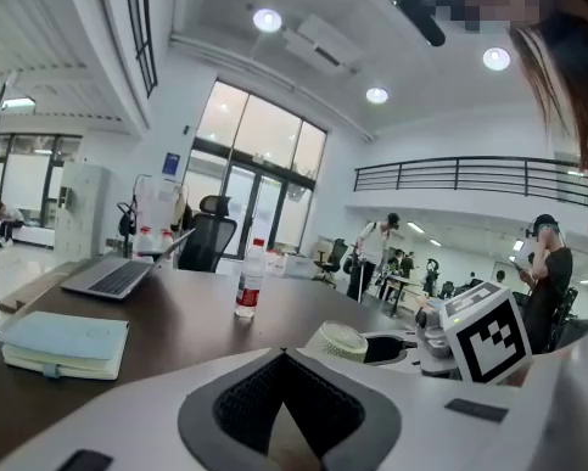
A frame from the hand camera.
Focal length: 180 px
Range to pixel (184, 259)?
Looks like 134.6 cm.

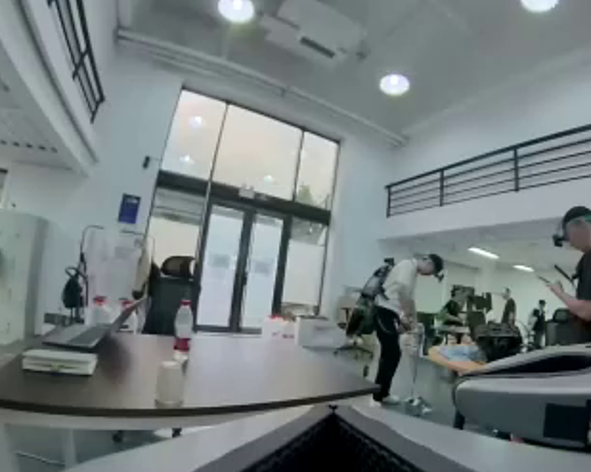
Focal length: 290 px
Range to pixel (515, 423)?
Looks like 10.2 cm.

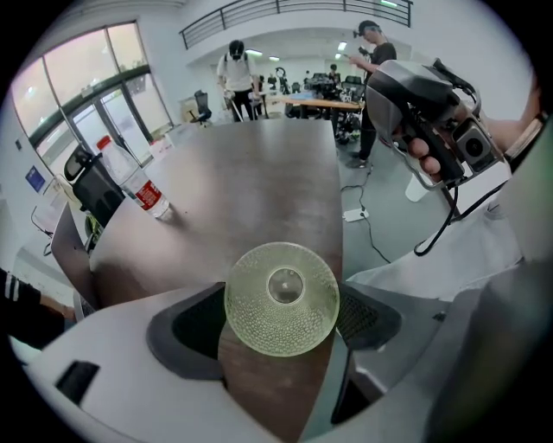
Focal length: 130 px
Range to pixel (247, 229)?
Looks like 22.4 cm.

